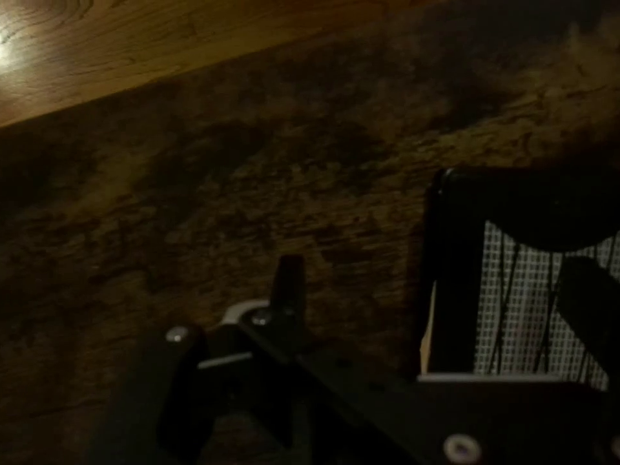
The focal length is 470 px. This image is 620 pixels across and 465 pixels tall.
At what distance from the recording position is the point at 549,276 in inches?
6.72

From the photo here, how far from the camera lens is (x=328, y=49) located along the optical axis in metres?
0.189

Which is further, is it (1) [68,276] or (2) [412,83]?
(1) [68,276]

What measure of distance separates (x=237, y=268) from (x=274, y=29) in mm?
101

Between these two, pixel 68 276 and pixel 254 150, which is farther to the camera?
pixel 68 276

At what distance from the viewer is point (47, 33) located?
0.657 feet

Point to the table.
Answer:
[220,213]

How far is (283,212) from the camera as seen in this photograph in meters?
0.205

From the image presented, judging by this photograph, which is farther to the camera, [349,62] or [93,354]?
[93,354]

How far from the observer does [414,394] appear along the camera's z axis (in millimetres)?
80

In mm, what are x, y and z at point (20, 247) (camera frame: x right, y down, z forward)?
(-128, 6, 221)

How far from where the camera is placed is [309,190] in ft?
0.663

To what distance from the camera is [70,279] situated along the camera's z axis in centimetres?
22.2

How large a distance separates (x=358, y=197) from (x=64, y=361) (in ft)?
0.519

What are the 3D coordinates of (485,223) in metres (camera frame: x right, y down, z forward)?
(0.063, -0.003, 0.167)

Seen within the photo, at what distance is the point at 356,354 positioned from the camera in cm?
9.4

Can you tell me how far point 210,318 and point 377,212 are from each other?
90 mm

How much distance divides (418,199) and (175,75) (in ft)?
0.368

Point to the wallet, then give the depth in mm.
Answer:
[529,278], 171 mm
